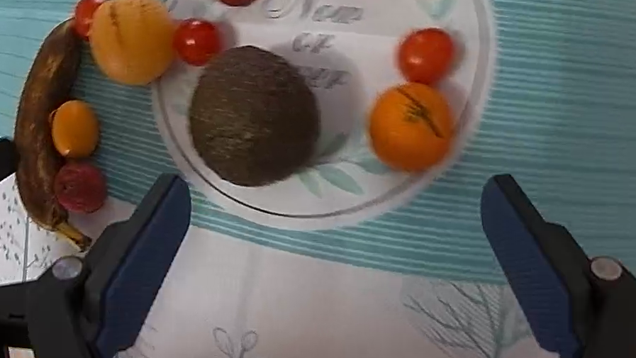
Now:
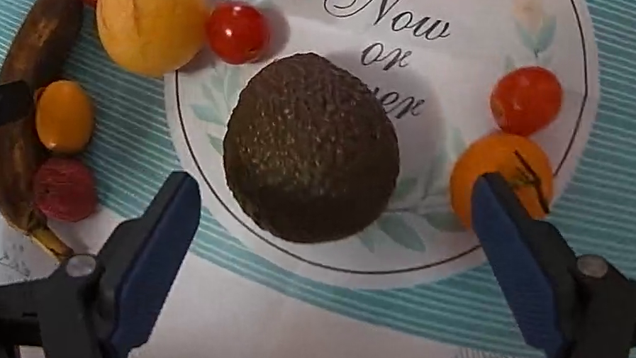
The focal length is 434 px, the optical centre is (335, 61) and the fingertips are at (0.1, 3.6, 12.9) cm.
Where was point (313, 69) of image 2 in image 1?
[247, 58]
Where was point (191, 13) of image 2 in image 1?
[161, 32]
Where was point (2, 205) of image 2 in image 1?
[30, 209]
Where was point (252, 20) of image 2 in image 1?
[208, 31]
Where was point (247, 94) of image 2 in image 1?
[200, 86]
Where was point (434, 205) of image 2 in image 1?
[364, 154]
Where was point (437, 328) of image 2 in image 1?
[386, 260]
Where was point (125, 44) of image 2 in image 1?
[115, 65]
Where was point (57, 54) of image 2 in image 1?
[63, 84]
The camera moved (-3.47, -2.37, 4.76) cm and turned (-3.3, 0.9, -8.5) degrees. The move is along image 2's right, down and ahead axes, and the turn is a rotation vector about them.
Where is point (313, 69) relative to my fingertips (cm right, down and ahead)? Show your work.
Match in image 1: (247, 58)
Lens distortion: small
Corrected for the turn = (247, 58) rotated by (3.3, -0.9, 8.5) degrees = (243, 19)
Shift in x = 243 - 313 = -70 px
Pixels from centre = 243 - 335 = -92 px
Depth = (focal length * move right - pixels from centre * move ahead) / shift = (434 * (-3.47) - (-92) * 4.76) / (-70) = (-1505.98 - (-437.92)) / (-70) = -1068.06 / (-70) = 15.3 cm
Right of the camera = (x - centre x) * depth / focal length = (313 - 335) * 15.3 / 434 = -0.8 cm
Down from the camera = (y - centre y) * depth / focal length = (69 - 61) * 15.3 / 434 = 0.3 cm
From the fingertips = (right, down, depth) - fingertips = (-0.8, 0.3, 15.3) - (0.1, 3.6, 12.9) = (-0.9, -3.3, 2.4) cm
If I closed now, would that point be between the fingertips? no
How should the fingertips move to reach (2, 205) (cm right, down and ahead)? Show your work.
Match in image 1: (30, 209)
Lens distortion: too large to triangulate
Depth by eye ≈ 16.6 cm
Right of the camera ≈ -17.2 cm
Down from the camera ≈ 7.5 cm
From the fingertips = (right, down, depth) - fingertips = (-17.2, 7.5, 16.6) - (0.1, 3.6, 12.9) = (-17.3, 3.9, 3.7) cm
If I closed now, would that point be between the fingertips? no
